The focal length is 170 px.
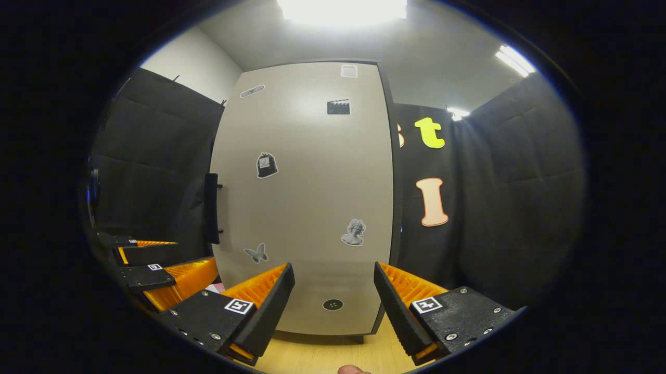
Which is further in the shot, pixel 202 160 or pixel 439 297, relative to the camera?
pixel 202 160

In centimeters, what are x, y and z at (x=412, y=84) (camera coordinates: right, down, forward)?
(67.3, -102.7, 101.6)

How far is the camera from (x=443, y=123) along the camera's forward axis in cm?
90.0

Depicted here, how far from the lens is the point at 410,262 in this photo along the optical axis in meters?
0.694

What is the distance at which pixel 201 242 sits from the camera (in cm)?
56.8

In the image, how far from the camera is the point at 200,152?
2.282 ft

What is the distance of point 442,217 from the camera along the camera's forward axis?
0.745 metres

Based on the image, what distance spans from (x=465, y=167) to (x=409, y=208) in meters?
0.492

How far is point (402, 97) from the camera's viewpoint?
1.002 meters

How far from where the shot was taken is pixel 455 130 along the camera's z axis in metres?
0.863

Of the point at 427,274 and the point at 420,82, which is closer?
the point at 427,274

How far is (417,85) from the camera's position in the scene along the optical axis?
1.013 meters

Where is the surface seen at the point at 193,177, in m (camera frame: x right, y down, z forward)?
(-0.722, -0.077, 0.628)

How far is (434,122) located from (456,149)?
0.873 feet

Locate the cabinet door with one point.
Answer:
[307, 197]

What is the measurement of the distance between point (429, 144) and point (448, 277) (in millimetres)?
925

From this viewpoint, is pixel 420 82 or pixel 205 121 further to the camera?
pixel 420 82

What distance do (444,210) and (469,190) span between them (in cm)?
22.1
